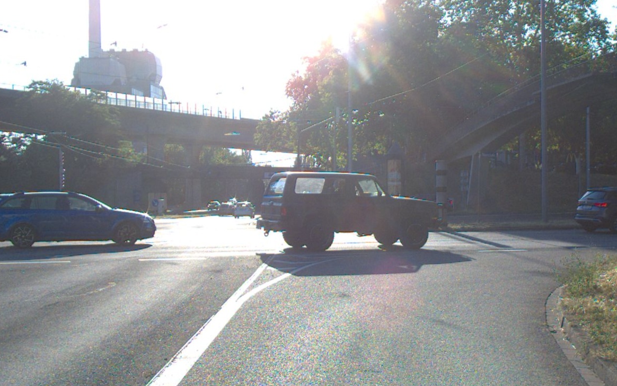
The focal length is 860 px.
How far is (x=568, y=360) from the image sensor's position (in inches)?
311

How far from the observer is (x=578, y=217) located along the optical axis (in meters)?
29.7

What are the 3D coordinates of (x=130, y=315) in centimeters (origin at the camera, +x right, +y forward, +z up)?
(-223, 1089, -147)

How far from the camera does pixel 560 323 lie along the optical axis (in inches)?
400

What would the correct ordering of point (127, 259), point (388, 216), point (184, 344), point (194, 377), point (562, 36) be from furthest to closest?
1. point (562, 36)
2. point (388, 216)
3. point (127, 259)
4. point (184, 344)
5. point (194, 377)

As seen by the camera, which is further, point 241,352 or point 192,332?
point 192,332

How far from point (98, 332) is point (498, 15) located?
68343 millimetres

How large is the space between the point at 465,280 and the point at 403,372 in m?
7.85

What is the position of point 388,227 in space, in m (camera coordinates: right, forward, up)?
(2.11, 22.48, -0.86)

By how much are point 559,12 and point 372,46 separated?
17.3 m

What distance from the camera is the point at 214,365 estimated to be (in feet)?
25.0

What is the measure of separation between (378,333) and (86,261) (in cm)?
1109

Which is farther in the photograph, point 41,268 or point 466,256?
point 466,256

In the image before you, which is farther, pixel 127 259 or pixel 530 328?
pixel 127 259

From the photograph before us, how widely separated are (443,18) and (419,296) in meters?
68.7

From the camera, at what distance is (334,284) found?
1420 centimetres

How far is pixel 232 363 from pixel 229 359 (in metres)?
0.24

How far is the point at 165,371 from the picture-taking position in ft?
24.0

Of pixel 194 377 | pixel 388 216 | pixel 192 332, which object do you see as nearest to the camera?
pixel 194 377

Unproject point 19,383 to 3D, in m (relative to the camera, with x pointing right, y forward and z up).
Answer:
(-2.32, 7.05, -1.46)

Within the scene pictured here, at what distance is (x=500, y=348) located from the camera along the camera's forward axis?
849 cm

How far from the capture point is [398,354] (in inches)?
320

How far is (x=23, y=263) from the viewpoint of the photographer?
1837 centimetres
